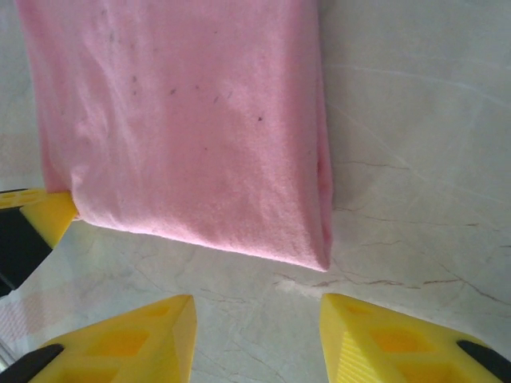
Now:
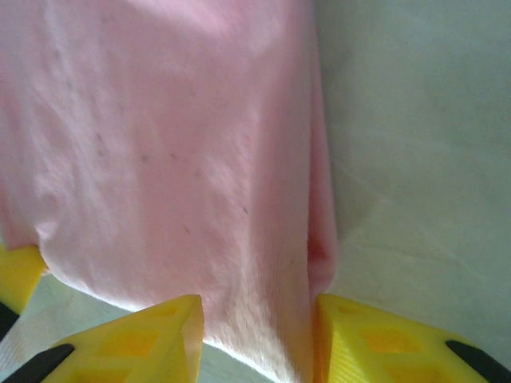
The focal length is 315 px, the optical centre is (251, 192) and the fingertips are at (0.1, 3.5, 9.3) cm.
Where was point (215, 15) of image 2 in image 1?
out of view
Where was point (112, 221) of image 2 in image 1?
[141, 151]
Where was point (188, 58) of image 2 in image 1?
[213, 2]
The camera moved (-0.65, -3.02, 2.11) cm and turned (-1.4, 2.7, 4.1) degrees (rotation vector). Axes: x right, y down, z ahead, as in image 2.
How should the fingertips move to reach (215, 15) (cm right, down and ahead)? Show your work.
In image 1: out of view, so can't triangulate
Depth ≈ 9.5 cm
Right of the camera = (x − centre x) × depth ÷ focal length = (215 − 251) × 9.5 ÷ 315 = -1.1 cm
Down from the camera = (y − centre y) × depth ÷ focal length = (15 − 192) × 9.5 ÷ 315 = -5.3 cm
Offset = (right, down, depth) − fingertips = (-1.1, -5.3, 9.5) − (0.1, 3.5, 9.3) = (-1.2, -8.8, 0.2) cm
If I closed now, would that point be between the fingertips? no
